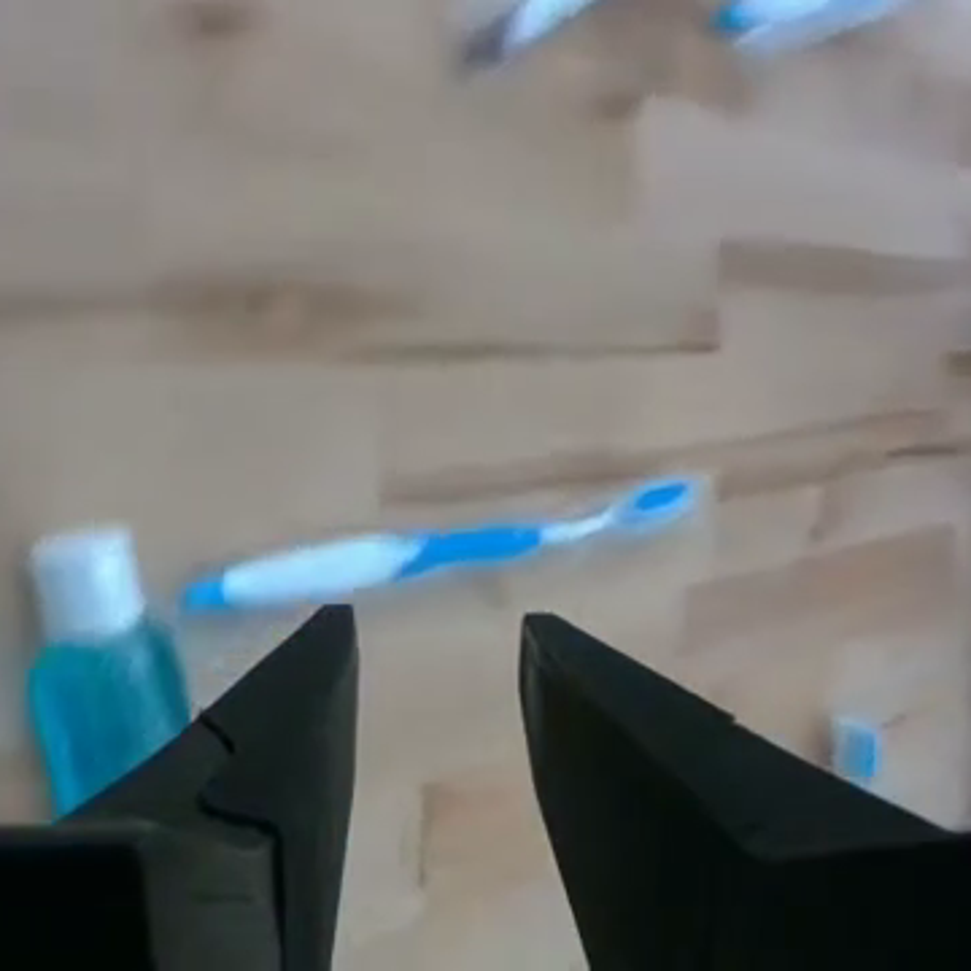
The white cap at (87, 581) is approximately 23 mm in width.
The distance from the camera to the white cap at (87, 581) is 192 mm.
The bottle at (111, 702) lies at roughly 197 mm from the camera.
